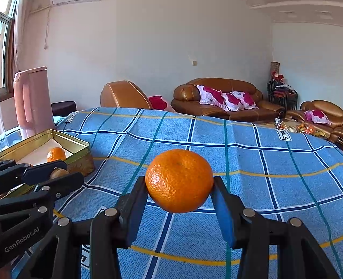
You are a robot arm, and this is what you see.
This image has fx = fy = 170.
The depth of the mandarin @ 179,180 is 3.8 inches.
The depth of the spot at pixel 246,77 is 128.1 inches.
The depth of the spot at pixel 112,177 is 10.7 inches.
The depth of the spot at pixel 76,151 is 12.6 inches.
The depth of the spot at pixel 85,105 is 87.9 inches.
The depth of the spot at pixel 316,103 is 93.3 inches.
